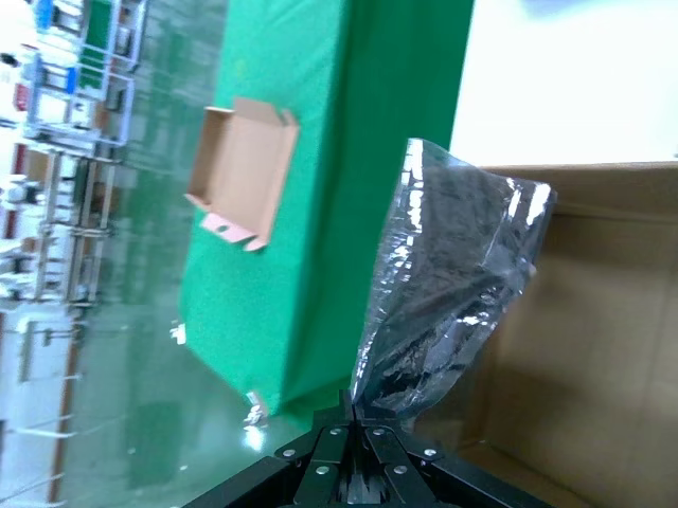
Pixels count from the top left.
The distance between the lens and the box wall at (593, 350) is 347 millimeters.
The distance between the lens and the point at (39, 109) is 5903 millimeters.
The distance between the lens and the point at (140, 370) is 4668 millimeters.
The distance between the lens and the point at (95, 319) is 6661 millimeters.
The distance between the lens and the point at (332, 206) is 765 millimeters.
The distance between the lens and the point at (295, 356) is 761 millimeters.
